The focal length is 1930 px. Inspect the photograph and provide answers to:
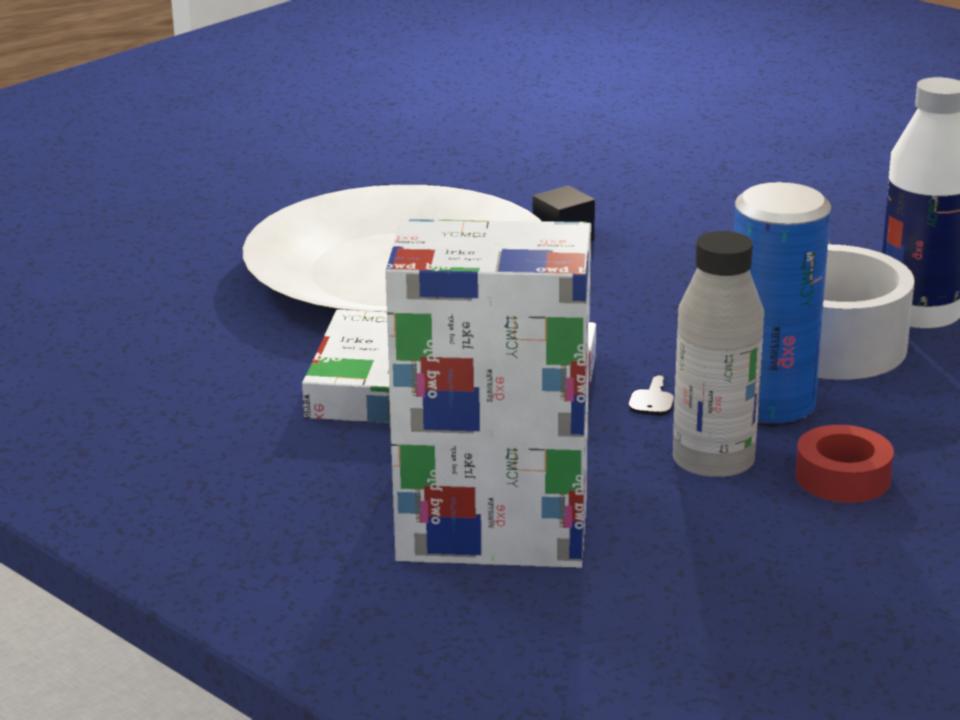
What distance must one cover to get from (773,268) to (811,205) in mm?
41

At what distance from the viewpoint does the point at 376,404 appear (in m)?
1.124

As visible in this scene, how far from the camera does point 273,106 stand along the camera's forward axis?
161.1cm

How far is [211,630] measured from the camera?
947 mm

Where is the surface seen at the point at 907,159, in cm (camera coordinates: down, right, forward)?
(-12.4, 26.4, 119.2)

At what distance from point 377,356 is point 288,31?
2.352 feet

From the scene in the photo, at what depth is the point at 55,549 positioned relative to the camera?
39.87 inches

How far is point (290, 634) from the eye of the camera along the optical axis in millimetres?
943

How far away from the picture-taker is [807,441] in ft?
3.499

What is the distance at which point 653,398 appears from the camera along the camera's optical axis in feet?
3.759

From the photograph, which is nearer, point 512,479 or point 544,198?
point 512,479

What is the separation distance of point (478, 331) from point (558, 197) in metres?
0.431

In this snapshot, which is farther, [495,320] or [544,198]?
[544,198]

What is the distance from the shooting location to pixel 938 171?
118.3cm

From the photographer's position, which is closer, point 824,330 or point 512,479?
point 512,479

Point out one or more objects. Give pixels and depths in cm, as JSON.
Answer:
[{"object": "can", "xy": [787, 292], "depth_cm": 107.6}, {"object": "box", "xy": [489, 390], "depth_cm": 94.7}]

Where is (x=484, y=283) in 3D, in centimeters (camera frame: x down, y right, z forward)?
(-3.7, 0.2, 92.1)

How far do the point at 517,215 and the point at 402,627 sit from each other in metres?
0.469
